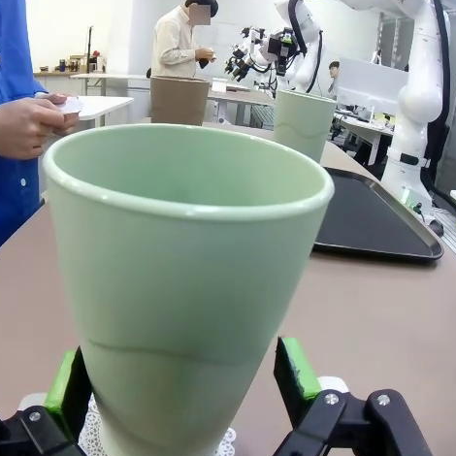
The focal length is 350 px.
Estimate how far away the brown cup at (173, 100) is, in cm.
49.6
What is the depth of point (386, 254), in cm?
37.4
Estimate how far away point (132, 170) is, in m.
0.138
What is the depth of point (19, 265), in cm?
31.5
